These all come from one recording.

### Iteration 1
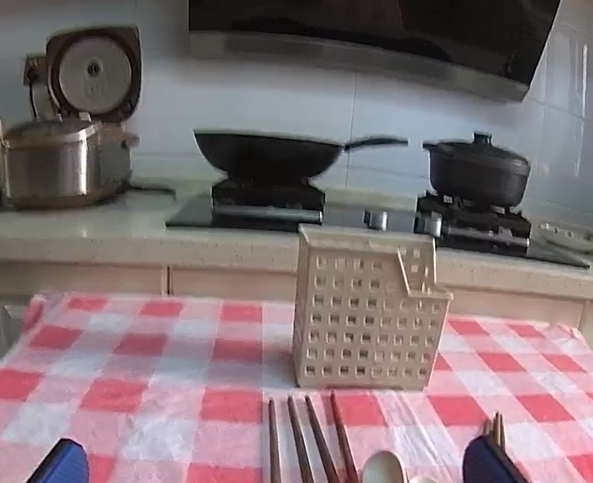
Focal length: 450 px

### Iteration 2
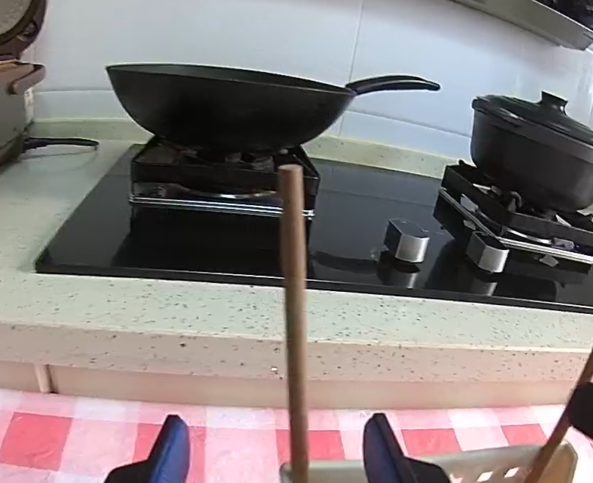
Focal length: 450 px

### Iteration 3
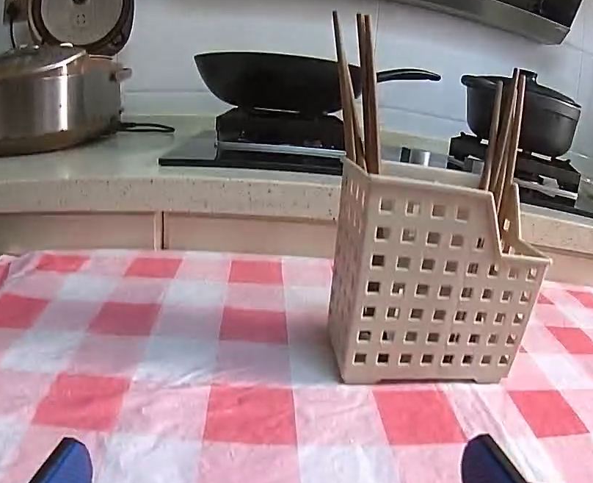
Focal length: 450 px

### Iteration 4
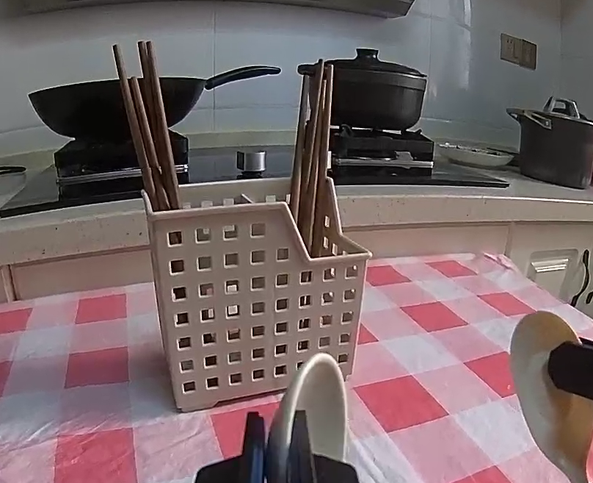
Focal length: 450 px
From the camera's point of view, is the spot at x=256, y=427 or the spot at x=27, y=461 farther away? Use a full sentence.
As for the spot at x=27, y=461 and the spot at x=256, y=427, the farther away is the spot at x=27, y=461.
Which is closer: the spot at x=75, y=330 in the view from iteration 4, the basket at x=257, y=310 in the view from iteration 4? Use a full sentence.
Of the spot at x=75, y=330 in the view from iteration 4 and the basket at x=257, y=310 in the view from iteration 4, the shallower in depth is the basket at x=257, y=310 in the view from iteration 4.
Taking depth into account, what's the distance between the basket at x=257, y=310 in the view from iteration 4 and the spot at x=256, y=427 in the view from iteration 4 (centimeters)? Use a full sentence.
Going straight from the basket at x=257, y=310 in the view from iteration 4 to the spot at x=256, y=427 in the view from iteration 4 covers 19.0 cm.
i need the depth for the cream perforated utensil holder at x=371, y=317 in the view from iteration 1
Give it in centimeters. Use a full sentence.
The z-distance from the camera to the cream perforated utensil holder at x=371, y=317 in the view from iteration 1 is 42.7 cm.
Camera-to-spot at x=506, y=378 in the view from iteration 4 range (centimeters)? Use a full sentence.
The picture puts the spot at x=506, y=378 in the view from iteration 4 at a depth of 35.4 cm.
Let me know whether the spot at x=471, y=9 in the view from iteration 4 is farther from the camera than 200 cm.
no
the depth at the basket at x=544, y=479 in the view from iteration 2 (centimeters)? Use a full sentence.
The estimated depth of the basket at x=544, y=479 in the view from iteration 2 from the camera is 18.1 cm.
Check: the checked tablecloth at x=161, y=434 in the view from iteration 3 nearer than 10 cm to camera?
no
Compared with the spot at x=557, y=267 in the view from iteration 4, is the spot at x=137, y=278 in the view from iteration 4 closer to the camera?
yes
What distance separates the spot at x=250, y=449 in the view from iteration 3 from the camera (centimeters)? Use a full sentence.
The estimated depth of the spot at x=250, y=449 in the view from iteration 3 from the camera is 24.1 cm.
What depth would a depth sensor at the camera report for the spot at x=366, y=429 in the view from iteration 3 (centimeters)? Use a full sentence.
The range from the camera to the spot at x=366, y=429 in the view from iteration 3 is 26.7 cm.
